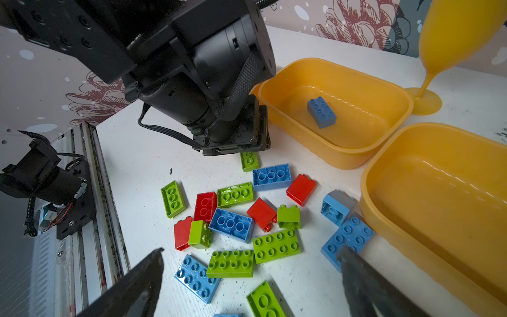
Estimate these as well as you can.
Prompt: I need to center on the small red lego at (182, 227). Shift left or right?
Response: left

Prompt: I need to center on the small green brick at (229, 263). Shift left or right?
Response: left

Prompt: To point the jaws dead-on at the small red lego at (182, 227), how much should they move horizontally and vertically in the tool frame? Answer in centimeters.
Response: It's 11 centimeters left and 14 centimeters down.

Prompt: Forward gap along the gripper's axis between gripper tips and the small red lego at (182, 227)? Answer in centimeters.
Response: I'd say 15 centimeters.

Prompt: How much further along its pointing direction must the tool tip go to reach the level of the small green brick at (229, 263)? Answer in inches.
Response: It's 4 inches.

